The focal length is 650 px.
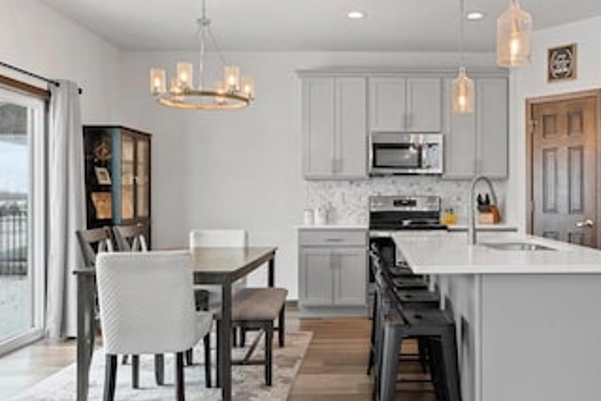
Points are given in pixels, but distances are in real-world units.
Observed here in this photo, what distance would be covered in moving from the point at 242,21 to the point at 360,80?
54.7 inches

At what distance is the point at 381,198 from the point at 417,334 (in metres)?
4.11

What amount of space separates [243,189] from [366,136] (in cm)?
137

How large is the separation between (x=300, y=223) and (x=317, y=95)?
130cm

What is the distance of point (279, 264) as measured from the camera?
6685mm

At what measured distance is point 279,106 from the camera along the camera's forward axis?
6.66m

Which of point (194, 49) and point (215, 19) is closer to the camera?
point (215, 19)

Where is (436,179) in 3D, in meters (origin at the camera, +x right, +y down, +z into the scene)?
(1.40, -0.21, 6.50)

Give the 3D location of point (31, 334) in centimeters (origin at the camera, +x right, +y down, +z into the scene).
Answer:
(-207, 104, 536)

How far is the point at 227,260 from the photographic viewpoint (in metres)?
3.97

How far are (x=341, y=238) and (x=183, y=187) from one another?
1.78m

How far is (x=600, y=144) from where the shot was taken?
16.8 ft

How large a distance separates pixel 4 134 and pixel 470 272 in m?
3.96

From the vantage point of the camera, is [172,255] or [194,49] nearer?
[172,255]

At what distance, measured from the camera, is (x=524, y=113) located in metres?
5.90

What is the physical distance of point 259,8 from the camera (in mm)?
5126

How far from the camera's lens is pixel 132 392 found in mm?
3867

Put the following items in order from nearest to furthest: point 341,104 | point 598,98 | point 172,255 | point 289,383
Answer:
point 172,255
point 289,383
point 598,98
point 341,104

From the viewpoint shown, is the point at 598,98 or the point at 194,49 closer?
the point at 598,98

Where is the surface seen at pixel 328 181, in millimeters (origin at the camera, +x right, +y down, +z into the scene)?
(308, -193, 6632)

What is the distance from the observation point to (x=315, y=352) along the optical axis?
470 centimetres

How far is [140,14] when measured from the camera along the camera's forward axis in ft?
17.8

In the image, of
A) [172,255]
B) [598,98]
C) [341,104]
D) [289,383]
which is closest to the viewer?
[172,255]
